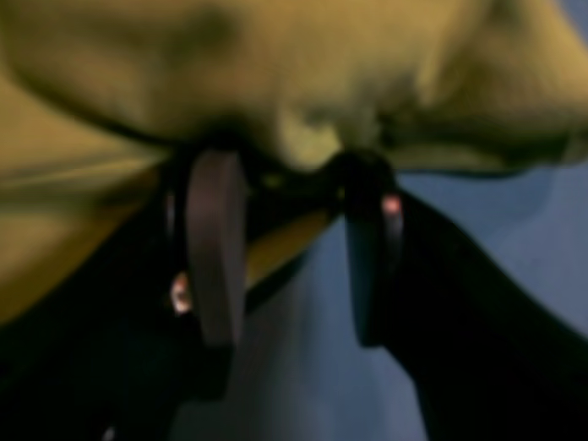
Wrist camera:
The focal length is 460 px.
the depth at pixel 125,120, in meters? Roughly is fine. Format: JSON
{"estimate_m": 0.10}
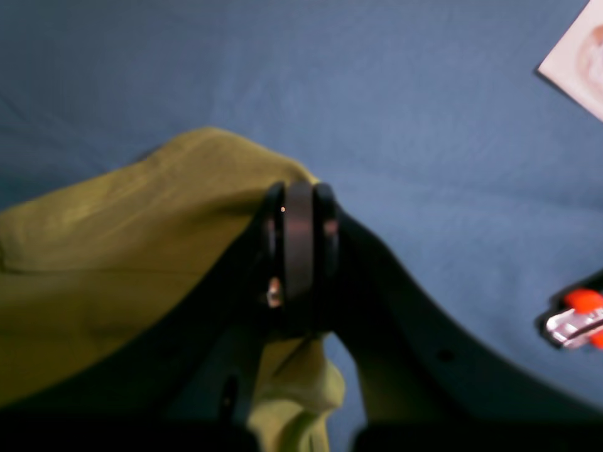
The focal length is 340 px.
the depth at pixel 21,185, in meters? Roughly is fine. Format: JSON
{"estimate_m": 0.19}
